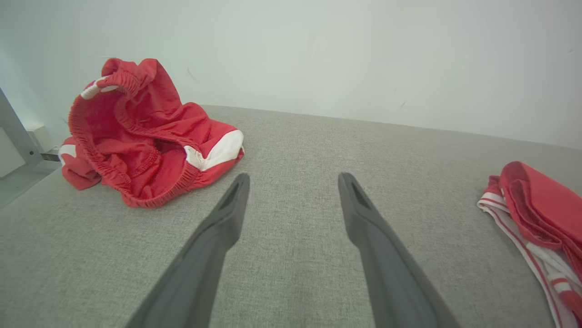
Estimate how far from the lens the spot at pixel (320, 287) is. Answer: 177 mm
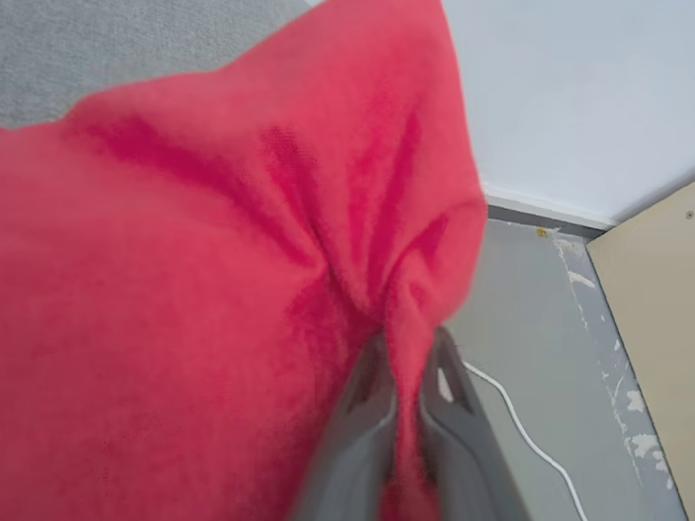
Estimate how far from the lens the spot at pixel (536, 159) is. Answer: 629 mm
